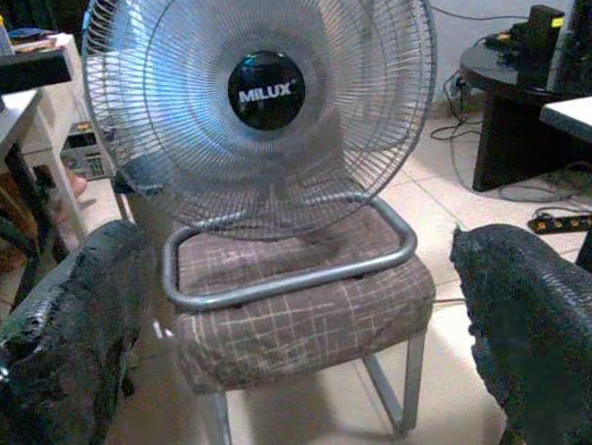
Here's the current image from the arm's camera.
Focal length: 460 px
pixel (195, 169) camera depth: 24.1 in
dist pixel (195, 169) to pixel (178, 206): 2.9 in
closer one (pixel (351, 401), pixel (196, 369)): pixel (196, 369)
